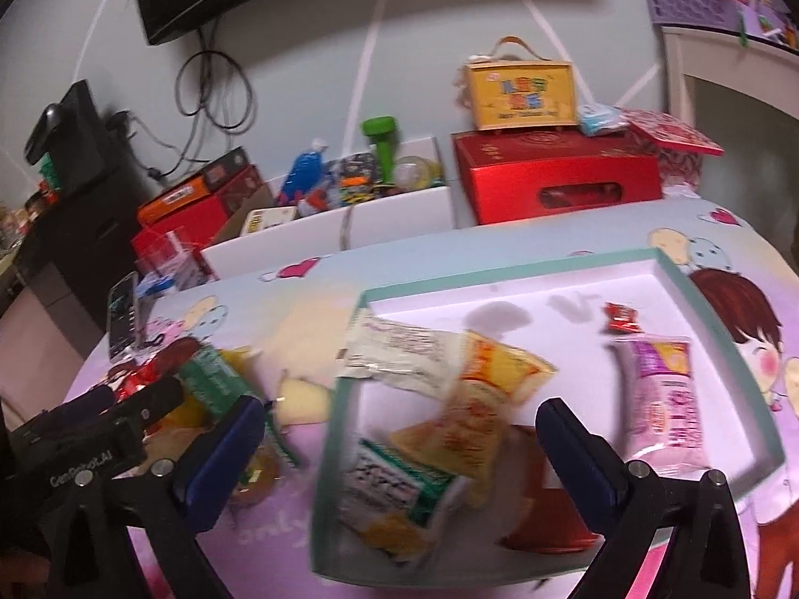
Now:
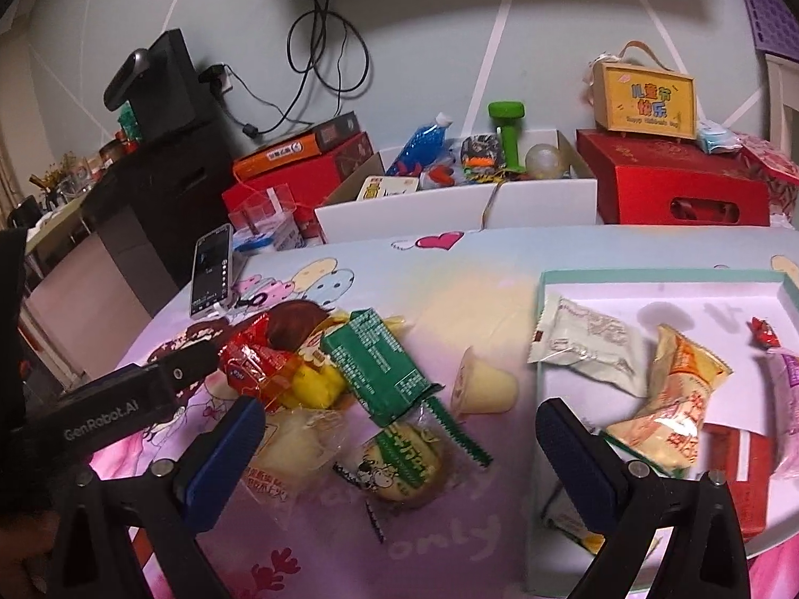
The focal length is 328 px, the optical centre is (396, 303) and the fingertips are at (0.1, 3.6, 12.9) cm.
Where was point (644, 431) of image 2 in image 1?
[417, 438]
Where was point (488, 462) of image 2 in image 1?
[307, 465]
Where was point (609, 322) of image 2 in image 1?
[415, 333]
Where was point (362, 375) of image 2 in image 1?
[207, 399]
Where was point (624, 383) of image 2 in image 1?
[427, 390]
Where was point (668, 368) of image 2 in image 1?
[459, 375]
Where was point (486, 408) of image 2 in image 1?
[304, 420]
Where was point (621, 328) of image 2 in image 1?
[428, 337]
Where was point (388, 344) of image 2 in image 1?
[225, 372]
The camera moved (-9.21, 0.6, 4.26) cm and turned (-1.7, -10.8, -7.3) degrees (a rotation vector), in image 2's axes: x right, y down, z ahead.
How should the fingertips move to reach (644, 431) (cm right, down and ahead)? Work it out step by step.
Same point in image 1: (417, 438)
Lens distortion: too large to triangulate
Depth by eye ≈ 12.0 cm
Right of the camera ≈ 12.5 cm
Down from the camera ≈ 6.4 cm
From the fingertips = (right, down, depth) - fingertips = (12.5, 6.4, 12.0) - (0.1, 3.6, 12.9) = (12.4, 2.8, -0.9) cm
Would the fingertips close on that exact spot? no
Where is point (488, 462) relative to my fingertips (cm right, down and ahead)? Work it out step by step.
Same point in image 1: (307, 465)
Lens distortion: too large to triangulate
Depth by eye ≈ 16.2 cm
Right of the camera ≈ 5.1 cm
Down from the camera ≈ 8.9 cm
From the fingertips = (right, down, depth) - fingertips = (5.1, 8.9, 16.2) - (0.1, 3.6, 12.9) = (5.0, 5.3, 3.3) cm
Would the fingertips close on that exact spot? no
